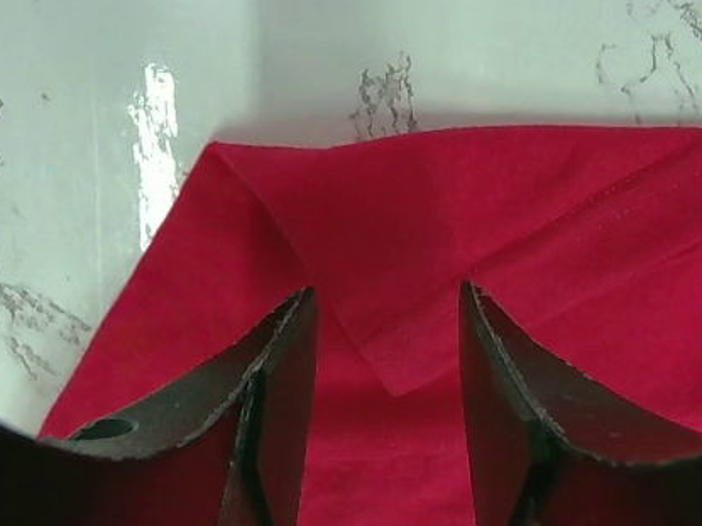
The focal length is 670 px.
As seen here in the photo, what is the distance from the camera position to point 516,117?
5.98 inches

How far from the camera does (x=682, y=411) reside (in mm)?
175

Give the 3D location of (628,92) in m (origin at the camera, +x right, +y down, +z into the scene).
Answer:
(0.066, -0.040, 0.151)

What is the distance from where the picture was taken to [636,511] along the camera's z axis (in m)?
0.047

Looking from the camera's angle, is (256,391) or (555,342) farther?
(555,342)

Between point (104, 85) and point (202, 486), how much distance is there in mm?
107

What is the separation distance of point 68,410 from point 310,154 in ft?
0.285

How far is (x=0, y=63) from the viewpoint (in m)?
0.140

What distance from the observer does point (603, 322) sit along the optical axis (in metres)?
0.168

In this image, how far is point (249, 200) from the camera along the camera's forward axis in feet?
0.503

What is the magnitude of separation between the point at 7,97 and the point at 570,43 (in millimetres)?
124

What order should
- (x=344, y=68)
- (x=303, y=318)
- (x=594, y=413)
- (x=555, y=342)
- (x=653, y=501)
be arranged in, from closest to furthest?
(x=653, y=501)
(x=594, y=413)
(x=303, y=318)
(x=344, y=68)
(x=555, y=342)

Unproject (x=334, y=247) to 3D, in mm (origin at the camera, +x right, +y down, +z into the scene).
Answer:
(-4, -4, 155)

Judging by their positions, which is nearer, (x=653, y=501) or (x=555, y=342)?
(x=653, y=501)

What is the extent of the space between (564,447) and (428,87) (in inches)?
4.03

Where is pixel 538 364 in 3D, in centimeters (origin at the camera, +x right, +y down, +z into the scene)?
(2.7, 1.5, 9.6)

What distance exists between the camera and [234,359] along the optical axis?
102 millimetres

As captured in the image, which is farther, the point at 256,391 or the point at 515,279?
the point at 515,279

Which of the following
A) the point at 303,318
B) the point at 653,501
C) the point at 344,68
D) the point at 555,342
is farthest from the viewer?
the point at 555,342

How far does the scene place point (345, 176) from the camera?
150 mm

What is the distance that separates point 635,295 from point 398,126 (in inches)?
2.93

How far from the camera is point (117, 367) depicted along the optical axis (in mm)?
165

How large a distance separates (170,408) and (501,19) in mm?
108
